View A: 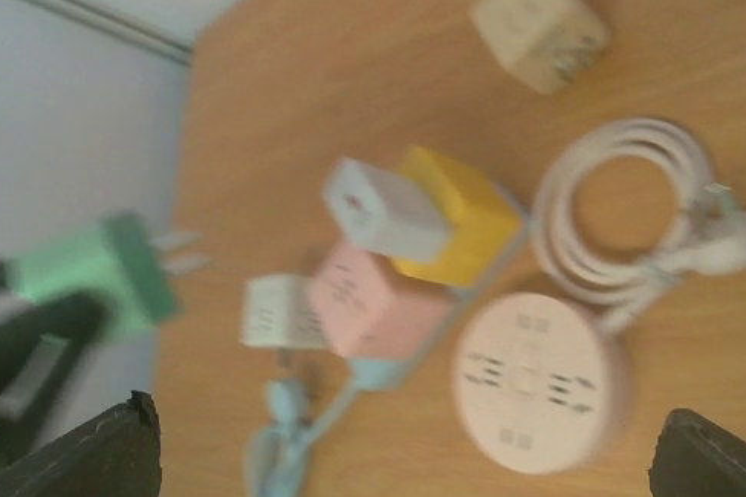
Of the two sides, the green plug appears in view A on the left.
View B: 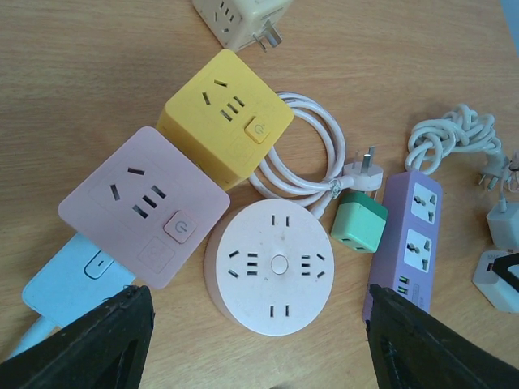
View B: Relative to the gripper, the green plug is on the right.
